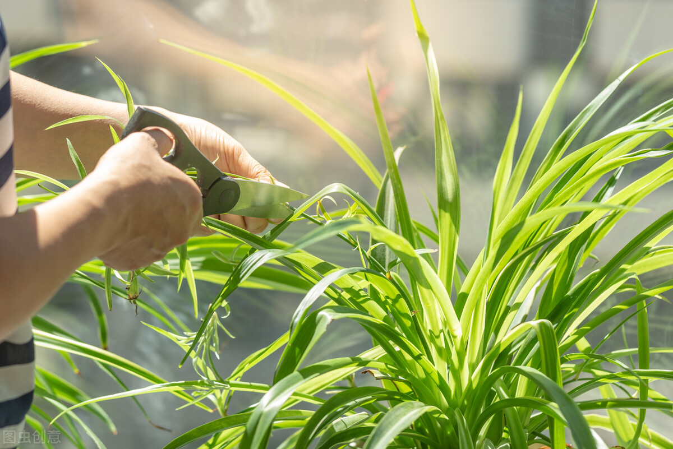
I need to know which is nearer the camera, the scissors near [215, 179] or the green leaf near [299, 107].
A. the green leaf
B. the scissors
B
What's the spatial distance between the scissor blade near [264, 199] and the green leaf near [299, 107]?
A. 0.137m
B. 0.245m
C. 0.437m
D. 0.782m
A
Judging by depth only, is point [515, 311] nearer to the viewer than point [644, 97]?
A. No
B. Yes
B
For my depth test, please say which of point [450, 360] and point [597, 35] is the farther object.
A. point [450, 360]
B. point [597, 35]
B
